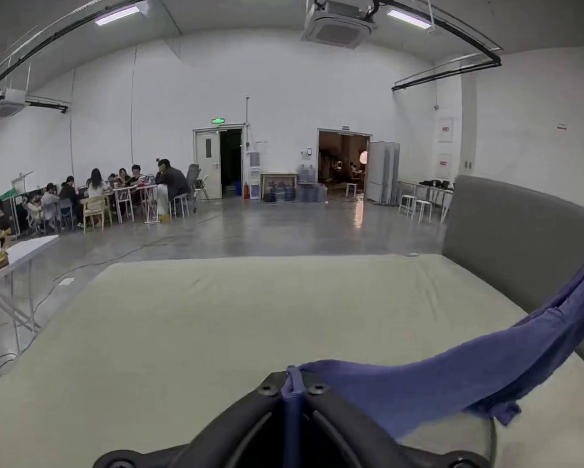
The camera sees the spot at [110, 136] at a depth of 4.690 metres.
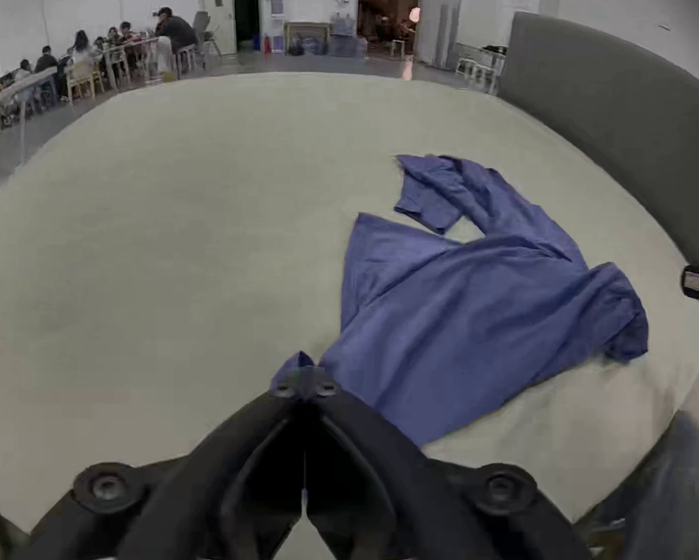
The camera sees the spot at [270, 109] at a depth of 0.753 metres.
